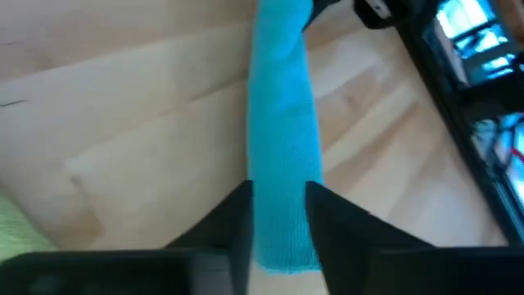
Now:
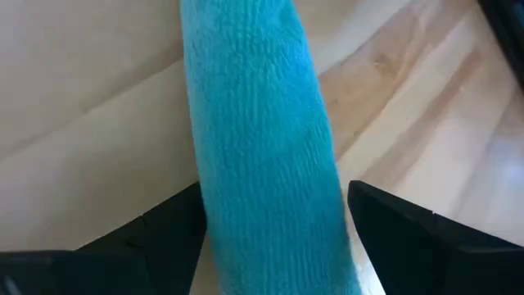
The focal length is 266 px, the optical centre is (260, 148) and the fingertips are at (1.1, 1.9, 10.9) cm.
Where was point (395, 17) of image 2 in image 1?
[360, 75]
